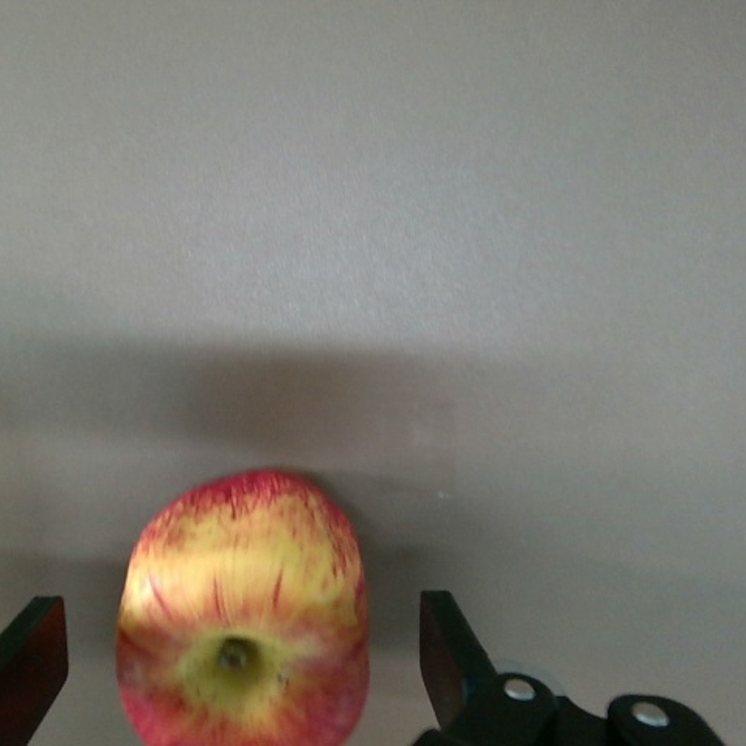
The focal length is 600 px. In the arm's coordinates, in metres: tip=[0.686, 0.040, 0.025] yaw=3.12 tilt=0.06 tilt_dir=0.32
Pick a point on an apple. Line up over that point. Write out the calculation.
Apple: pixel (244, 606)
Where the gripper would land: (246, 607)
Error right in the picture ~ 0.004 m
Error up in the picture ~ 0.013 m
Picture right, in the arm's axes = (cos(yaw), sin(yaw)) = (cos(3.12), sin(3.12)) = (-1.000, 0.022)
Picture up, in the arm's axes = (-sin(yaw), cos(yaw)) = (-0.022, -1.000)
Move = error right * picture right + error up * picture up = 0.004 * (-1.000, 0.022) + 0.013 * (-0.022, -1.000) = (-0.004, -0.013) m
New position = tip + move = (0.686, 0.040) + (-0.004, -0.013) = (0.682, 0.027) m
Length of the move = sqrt((-0.004)**2 + (-0.013)**2) = 0.014 m
Lined up before the move (within 0.02 m)? 0.014 < 0.02, so yes
